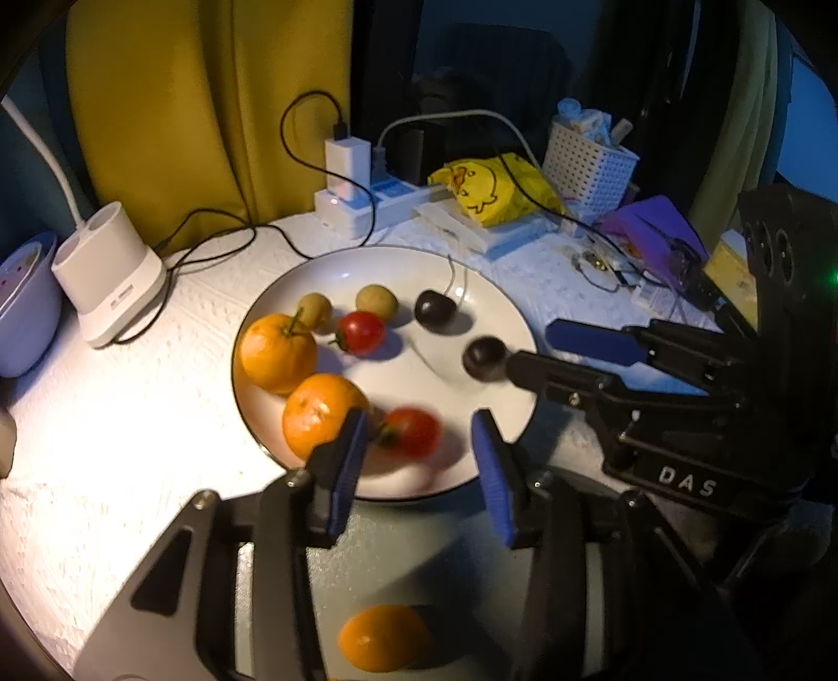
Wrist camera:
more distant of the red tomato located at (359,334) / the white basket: The white basket.
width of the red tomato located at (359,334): 3 centimeters.
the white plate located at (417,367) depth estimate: 19 centimeters.
